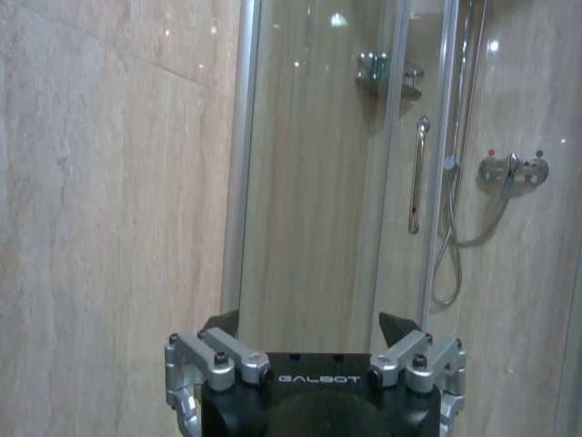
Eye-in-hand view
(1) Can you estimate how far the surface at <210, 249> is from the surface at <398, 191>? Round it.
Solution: 16 inches
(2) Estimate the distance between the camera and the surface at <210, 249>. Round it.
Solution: 27 inches
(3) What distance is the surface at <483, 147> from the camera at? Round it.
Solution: 44 inches
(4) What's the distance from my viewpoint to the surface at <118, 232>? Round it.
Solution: 20 inches
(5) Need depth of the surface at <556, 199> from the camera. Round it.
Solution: 40 inches
